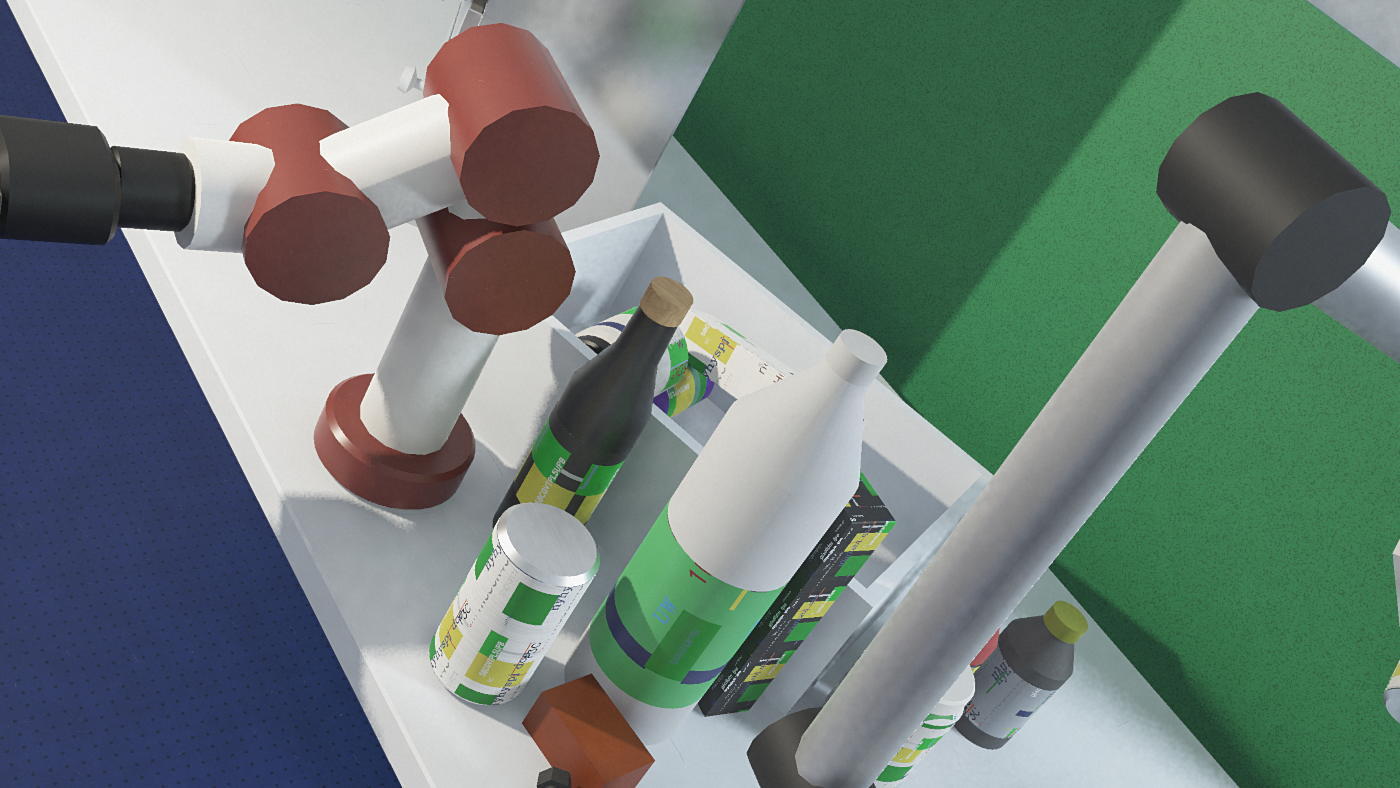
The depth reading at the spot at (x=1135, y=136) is 51 inches.
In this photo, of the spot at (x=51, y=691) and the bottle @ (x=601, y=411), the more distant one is the spot at (x=51, y=691).
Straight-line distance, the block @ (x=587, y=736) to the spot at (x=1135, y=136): 32 inches.
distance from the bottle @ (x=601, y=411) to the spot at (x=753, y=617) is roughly 7 inches
